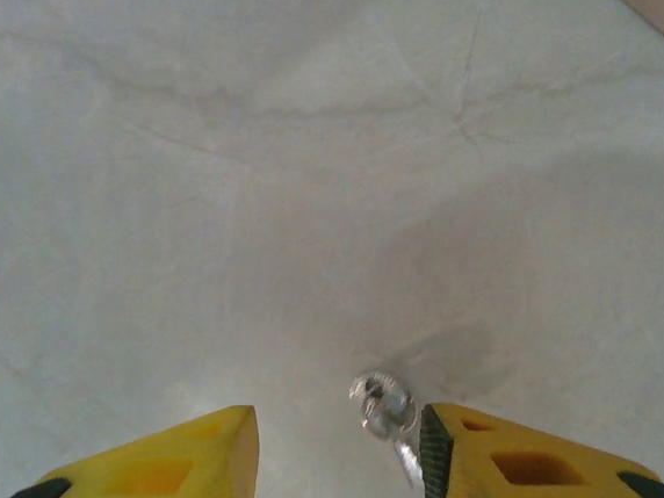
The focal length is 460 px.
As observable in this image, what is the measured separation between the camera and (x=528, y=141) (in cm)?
11.3

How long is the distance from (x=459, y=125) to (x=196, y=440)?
0.095m

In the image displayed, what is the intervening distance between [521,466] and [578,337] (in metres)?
0.050

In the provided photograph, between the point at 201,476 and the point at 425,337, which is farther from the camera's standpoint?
the point at 425,337

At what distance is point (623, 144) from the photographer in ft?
0.353

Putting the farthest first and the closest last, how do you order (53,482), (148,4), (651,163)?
(148,4) → (651,163) → (53,482)

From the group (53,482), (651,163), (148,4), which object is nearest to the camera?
(53,482)

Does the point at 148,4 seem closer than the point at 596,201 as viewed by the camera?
No

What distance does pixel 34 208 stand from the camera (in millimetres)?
155

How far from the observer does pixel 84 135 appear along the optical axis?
0.150 m

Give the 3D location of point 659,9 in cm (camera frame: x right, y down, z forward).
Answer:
(7.2, -5.3, 10.1)

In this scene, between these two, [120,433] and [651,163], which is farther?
[120,433]

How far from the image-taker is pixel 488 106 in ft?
0.381

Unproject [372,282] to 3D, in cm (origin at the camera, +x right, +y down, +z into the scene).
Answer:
(1.1, 0.9, 12.4)

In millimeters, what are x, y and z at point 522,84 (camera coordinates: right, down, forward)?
(48, -41, 114)

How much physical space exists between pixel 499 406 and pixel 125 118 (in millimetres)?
139

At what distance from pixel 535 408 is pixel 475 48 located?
0.303ft

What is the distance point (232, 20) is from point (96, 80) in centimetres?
5.1

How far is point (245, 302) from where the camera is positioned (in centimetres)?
13.4

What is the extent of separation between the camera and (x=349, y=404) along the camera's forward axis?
125 mm

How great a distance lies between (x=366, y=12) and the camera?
4.91 inches

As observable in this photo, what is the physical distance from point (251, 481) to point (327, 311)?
1.98 inches

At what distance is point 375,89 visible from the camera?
0.407 feet
